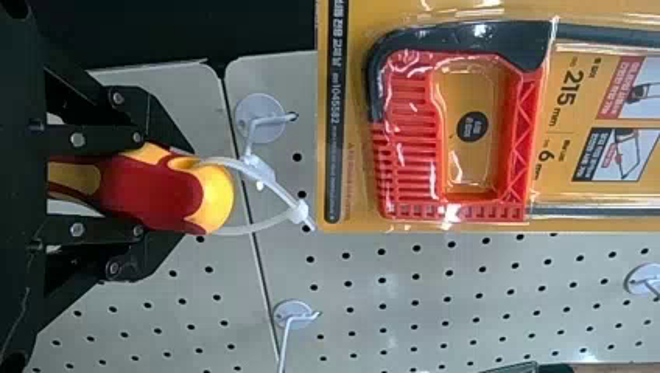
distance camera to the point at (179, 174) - 0.118 m
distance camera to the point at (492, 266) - 0.291 m
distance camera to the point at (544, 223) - 0.176 m
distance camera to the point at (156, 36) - 0.222 m
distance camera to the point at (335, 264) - 0.279 m
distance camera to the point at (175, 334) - 0.296 m
